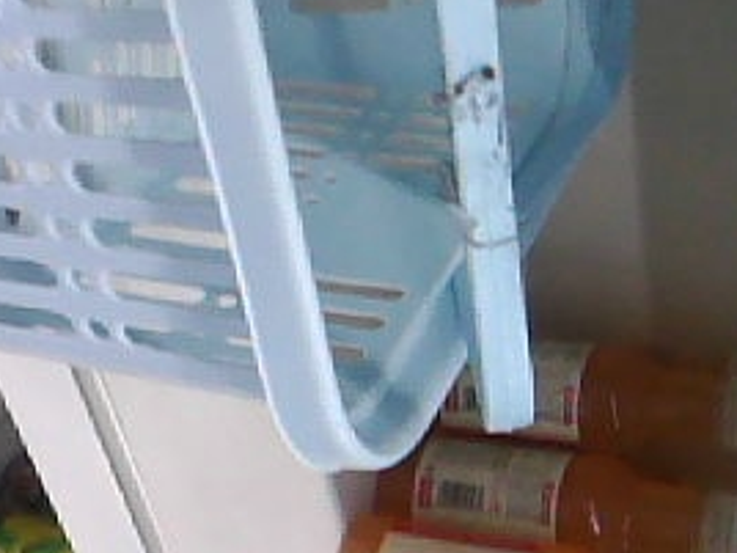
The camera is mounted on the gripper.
front-most of the point at (265, 226), the point at (320, 4): point at (265, 226)
straight-line distance the point at (677, 477) to the point at (265, 226) (mm): 506
depth to the point at (75, 265) (mm): 356
measured depth of the point at (625, 460) (mm): 750
nearer item, the point at (567, 31) vs the point at (677, 477): point at (567, 31)
camera range to the point at (636, 279) (mm): 822
